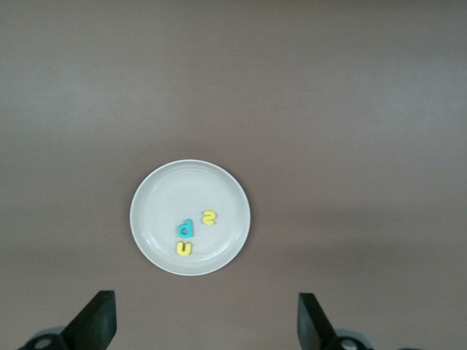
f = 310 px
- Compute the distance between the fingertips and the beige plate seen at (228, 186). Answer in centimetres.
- approximately 36.2 centimeters
